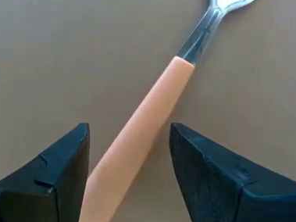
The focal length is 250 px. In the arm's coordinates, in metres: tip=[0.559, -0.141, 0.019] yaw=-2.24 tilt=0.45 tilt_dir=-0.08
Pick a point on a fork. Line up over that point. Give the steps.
Fork: pixel (138, 134)
Going straight down, the gripper lands at: (140, 136)
Offset right in the image ≈ -0.001 m
Offset up in the image ≈ 0.001 m
Image right, in the arm's axes = (cos(yaw), sin(yaw)) = (cos(-2.24), sin(-2.24)) = (-0.620, -0.784)
Image up, in the arm's axes = (-sin(yaw), cos(yaw)) = (0.784, -0.620)
Move = offset right × image right + offset up × image up = -0.001 × (-0.620, -0.784) + 0.001 × (0.784, -0.620) = (0.001, 0.000) m
Target = tip + move = (0.559, -0.141) + (0.001, 0.000) = (0.560, -0.141) m
Distance to move = √(0.001² + 0.000²) = 0.001 m
Lined up to begin with (within 0.02 m)? 0.001 < 0.02, so yes
